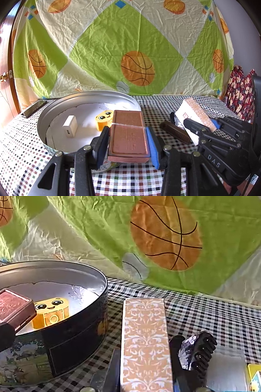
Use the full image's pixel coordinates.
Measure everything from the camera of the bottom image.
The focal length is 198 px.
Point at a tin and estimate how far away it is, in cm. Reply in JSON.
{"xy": [76, 335], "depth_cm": 19.9}
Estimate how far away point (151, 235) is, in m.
0.40
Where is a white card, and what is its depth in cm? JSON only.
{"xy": [227, 368], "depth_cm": 21.0}
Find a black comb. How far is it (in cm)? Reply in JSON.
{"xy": [200, 352], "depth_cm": 20.0}
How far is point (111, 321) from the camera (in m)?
0.32
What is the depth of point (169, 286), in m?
0.45
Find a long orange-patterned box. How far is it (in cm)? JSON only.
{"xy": [146, 365], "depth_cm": 9.3}
